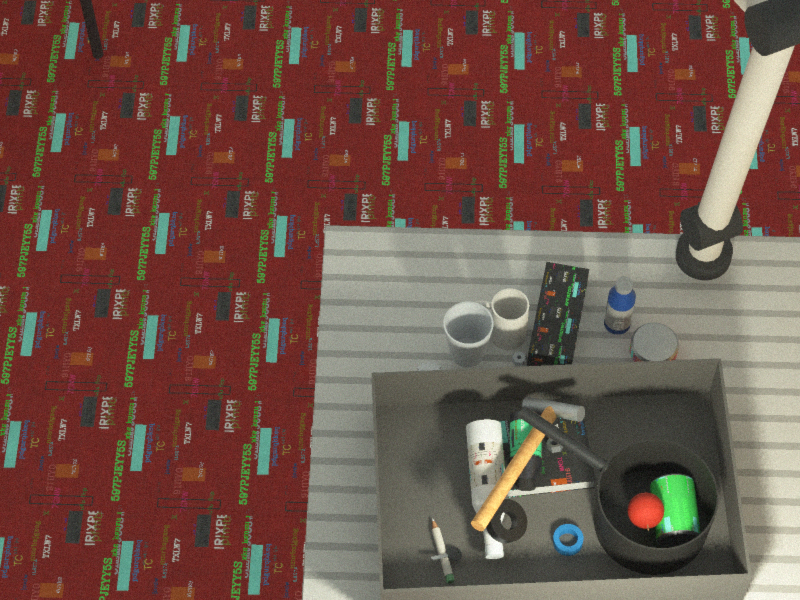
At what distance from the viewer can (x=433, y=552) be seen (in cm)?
330.8

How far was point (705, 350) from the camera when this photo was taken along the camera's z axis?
3501 mm

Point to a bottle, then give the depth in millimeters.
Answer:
[485, 470], 3284 millimeters

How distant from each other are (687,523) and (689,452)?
11.9cm

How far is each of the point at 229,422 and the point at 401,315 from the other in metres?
1.00

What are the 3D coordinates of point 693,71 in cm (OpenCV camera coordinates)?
(73.7, -57.4, 491.6)

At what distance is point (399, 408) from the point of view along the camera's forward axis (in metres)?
3.44

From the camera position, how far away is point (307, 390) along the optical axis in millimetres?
4473

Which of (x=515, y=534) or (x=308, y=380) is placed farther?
(x=308, y=380)

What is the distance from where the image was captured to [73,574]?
4.25m

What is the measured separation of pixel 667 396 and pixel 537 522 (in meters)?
0.34

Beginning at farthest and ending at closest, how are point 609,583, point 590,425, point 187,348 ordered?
point 187,348 > point 590,425 > point 609,583

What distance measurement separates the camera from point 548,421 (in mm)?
3284

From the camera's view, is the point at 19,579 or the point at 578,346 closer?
the point at 578,346

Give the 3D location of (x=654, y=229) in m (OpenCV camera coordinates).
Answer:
(0.609, -0.169, 4.683)

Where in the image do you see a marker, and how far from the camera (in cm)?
(441, 552), 329.3 cm

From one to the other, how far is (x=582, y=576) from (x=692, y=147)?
5.841 ft

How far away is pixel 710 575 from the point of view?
3.16m

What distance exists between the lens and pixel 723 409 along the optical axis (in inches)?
130.83
